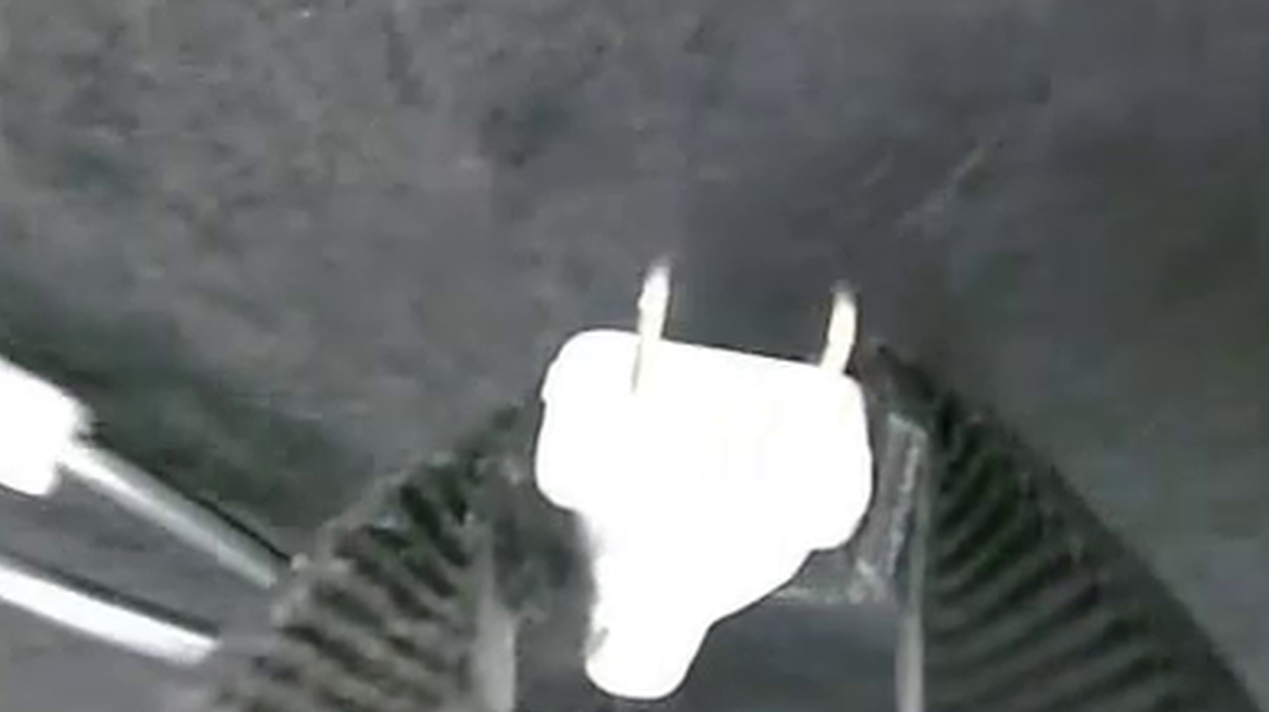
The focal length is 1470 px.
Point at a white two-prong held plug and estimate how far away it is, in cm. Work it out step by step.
Pixel: (697, 469)
Endpoints: (538, 482), (870, 482)
Span in the image = 870 - 538 = 332 px
Actual span ≈ 2.6 cm
Distance = focal length × actual span / span in the image = 1470 × 2.6 / 332 = 11.5 cm
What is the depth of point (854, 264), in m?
0.132
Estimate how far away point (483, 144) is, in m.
0.128
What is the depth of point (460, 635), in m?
0.099
